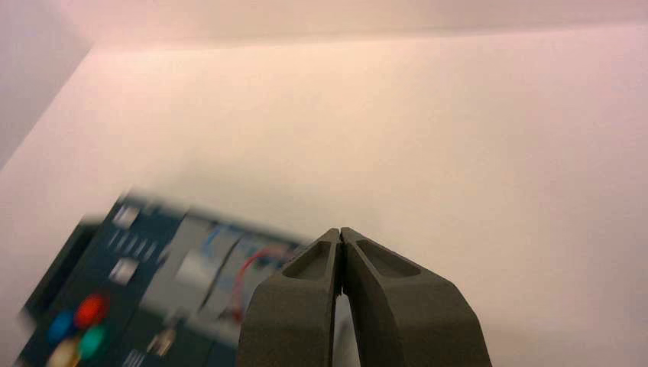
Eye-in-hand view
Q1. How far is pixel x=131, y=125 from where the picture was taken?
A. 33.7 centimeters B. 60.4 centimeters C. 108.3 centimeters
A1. B

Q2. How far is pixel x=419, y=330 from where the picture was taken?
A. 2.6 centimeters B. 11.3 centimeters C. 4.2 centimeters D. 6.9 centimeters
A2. D

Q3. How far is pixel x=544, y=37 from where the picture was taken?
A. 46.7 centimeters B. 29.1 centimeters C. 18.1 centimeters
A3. A

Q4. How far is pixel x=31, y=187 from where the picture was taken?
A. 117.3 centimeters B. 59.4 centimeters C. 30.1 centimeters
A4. B

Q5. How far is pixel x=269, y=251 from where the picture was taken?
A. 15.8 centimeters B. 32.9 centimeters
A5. B

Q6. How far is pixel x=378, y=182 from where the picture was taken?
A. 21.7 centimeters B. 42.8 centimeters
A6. B

